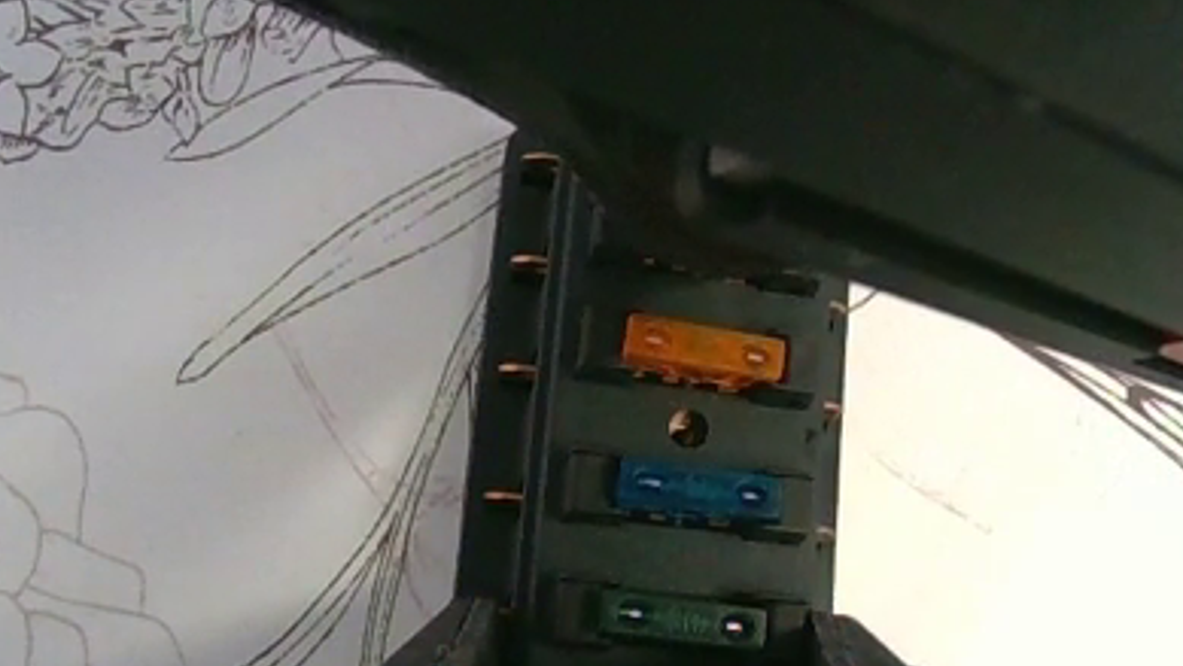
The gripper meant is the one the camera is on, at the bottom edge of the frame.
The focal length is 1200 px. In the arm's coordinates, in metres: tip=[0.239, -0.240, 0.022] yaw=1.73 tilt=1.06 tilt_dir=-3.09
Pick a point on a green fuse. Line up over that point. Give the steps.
Green fuse: pixel (631, 615)
Spot straight below the gripper: (620, 634)
Offset right in the image ≈ -0.001 m
Offset up in the image ≈ 0.002 m
Image right, in the arm's axes = (cos(yaw), sin(yaw)) = (cos(1.73), sin(1.73)) = (-0.159, 0.987)
Image up, in the arm's axes = (-sin(yaw), cos(yaw)) = (-0.987, -0.159)
Move = offset right × image right + offset up × image up = -0.001 × (-0.159, 0.987) + 0.002 × (-0.987, -0.159) = (-0.002, -0.001) m
New position = tip + move = (0.239, -0.240) + (-0.002, -0.001) = (0.237, -0.241) m
Length of the move = √((-0.002)² + (-0.001)²) = 0.002 m
Lined up before moving (within 0.02 m)? 0.002 < 0.02, so yes
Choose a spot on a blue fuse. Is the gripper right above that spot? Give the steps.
Blue fuse: pixel (685, 494)
Spot straight below the gripper: (620, 634)
Offset right in the image ≈ 0.006 m
Offset up in the image ≈ 0.016 m
Image right, in the arm's axes = (cos(yaw), sin(yaw)) = (cos(1.73), sin(1.73)) = (-0.159, 0.987)
Image up, in the arm's axes = (-sin(yaw), cos(yaw)) = (-0.987, -0.159)
Move = offset right × image right + offset up × image up = 0.006 × (-0.159, 0.987) + 0.016 × (-0.987, -0.159) = (-0.017, 0.003) m
New position = tip + move = (0.239, -0.240) + (-0.017, 0.003) = (0.222, -0.237) m
Length of the move = √((-0.017)² + 0.003²) = 0.017 m
Lined up (within 0.02 m)? 0.017 < 0.02, so yes
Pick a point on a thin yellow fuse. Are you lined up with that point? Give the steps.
Thin yellow fuse: pixel (664, 348)
Spot straight below the gripper: (620, 634)
Offset right in the image ≈ 0.003 m
Offset up in the image ≈ 0.034 m
Image right, in the arm's axes = (cos(yaw), sin(yaw)) = (cos(1.73), sin(1.73)) = (-0.159, 0.987)
Image up, in the arm's axes = (-sin(yaw), cos(yaw)) = (-0.987, -0.159)
Move = offset right × image right + offset up × image up = 0.003 × (-0.159, 0.987) + 0.034 × (-0.987, -0.159) = (-0.034, -0.002) m
New position = tip + move = (0.239, -0.240) + (-0.034, -0.002) = (0.205, -0.242) m
Length of the move = √((-0.034)² + (-0.002)²) = 0.034 m
Lined up (within 0.02 m)? 0.034 ≥ 0.02, so no
